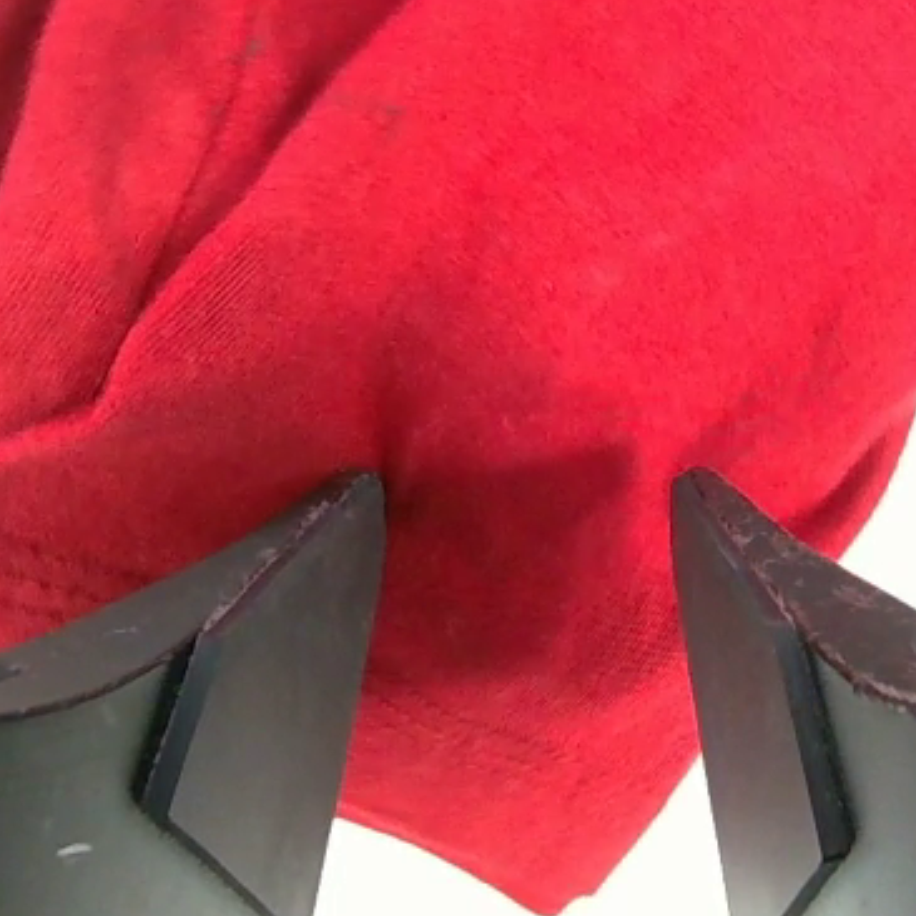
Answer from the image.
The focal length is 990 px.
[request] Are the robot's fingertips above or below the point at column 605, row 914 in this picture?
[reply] above
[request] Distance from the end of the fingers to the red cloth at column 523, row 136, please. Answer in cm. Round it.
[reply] 5cm
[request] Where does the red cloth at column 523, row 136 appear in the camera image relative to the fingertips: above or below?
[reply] above
